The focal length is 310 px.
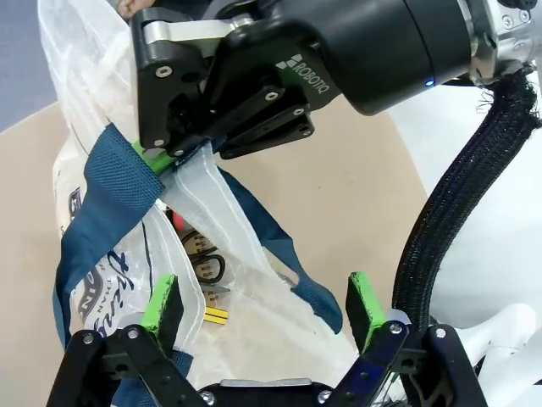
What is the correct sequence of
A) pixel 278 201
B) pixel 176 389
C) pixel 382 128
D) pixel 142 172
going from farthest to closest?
pixel 382 128
pixel 278 201
pixel 142 172
pixel 176 389

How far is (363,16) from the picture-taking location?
0.08 metres

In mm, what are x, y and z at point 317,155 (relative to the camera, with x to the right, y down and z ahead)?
(100, -103, 568)

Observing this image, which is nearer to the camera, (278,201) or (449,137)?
(278,201)

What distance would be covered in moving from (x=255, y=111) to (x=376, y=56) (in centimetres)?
5.3

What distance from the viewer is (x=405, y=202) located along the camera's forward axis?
68.9 centimetres

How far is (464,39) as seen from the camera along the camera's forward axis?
0.260 ft

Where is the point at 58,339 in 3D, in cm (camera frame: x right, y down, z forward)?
(-26.1, 16.4, 30.3)

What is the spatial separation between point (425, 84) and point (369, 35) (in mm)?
29

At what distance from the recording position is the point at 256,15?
86mm

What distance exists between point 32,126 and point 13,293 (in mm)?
223

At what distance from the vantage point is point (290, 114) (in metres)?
0.13

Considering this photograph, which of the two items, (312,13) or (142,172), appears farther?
(142,172)

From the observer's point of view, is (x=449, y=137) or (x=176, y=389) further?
(x=449, y=137)

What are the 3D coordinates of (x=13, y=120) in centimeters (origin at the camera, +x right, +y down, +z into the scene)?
(-34.4, -12.3, 30.9)

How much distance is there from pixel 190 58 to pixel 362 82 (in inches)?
2.21

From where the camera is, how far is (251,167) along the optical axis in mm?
489

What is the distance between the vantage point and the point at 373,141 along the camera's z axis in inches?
26.26

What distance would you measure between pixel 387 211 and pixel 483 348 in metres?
0.40

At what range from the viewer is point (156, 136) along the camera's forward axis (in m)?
0.12

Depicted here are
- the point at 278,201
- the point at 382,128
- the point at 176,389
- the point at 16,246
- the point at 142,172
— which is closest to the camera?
the point at 176,389

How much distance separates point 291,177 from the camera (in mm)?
528

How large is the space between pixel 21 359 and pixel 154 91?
0.40 m
